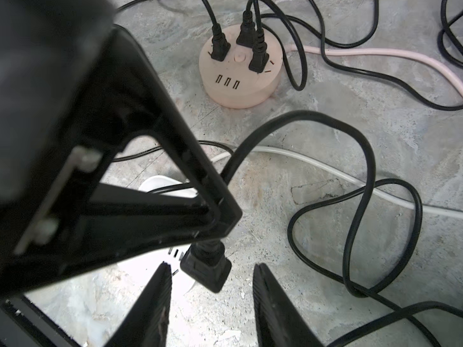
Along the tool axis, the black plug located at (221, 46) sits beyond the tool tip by 0.233 m.
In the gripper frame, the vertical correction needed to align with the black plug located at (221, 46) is 0.080 m up.
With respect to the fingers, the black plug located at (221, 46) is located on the right.
